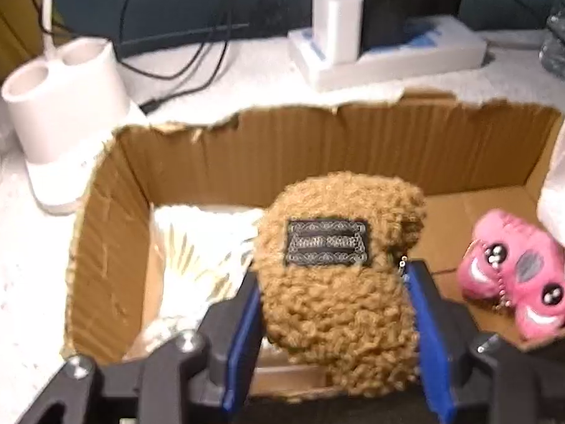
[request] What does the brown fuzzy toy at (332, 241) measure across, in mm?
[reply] The brown fuzzy toy at (332, 241): about 41 millimetres.
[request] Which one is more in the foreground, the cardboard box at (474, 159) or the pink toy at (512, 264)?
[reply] The pink toy is closest.
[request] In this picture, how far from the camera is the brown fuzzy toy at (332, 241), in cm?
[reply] The camera is 10.7 centimetres from the brown fuzzy toy at (332, 241).
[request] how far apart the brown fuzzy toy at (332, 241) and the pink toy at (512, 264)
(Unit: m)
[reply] Roughly 0.113 metres in a straight line.
